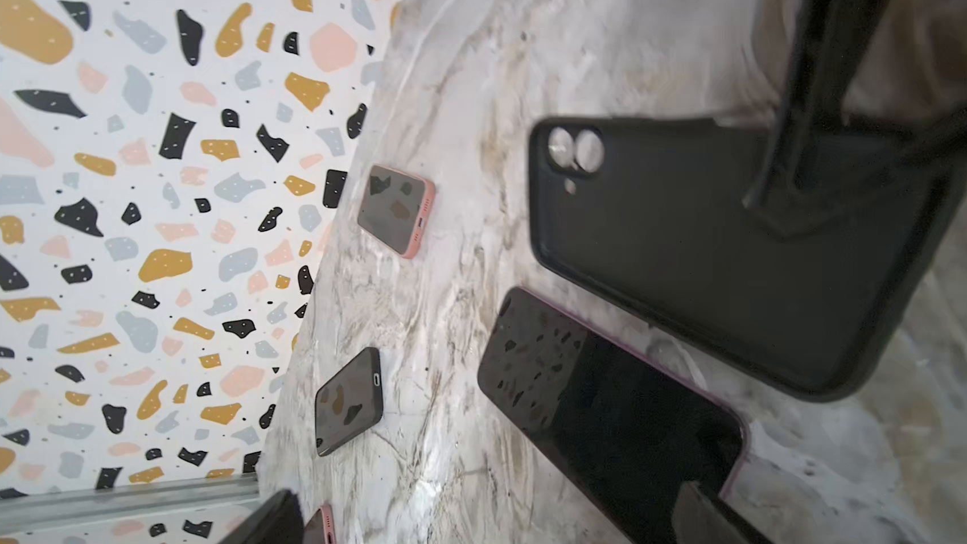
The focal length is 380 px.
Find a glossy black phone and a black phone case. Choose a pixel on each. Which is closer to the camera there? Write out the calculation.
Glossy black phone: pixel (348, 398), depth ≈ 41.0 cm
Black phone case: pixel (651, 234), depth ≈ 16.6 cm
Comparison: 16.6 < 41.0
Answer: black phone case
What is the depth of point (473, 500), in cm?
25.8
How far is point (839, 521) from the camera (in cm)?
12.6
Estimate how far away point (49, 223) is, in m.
0.447
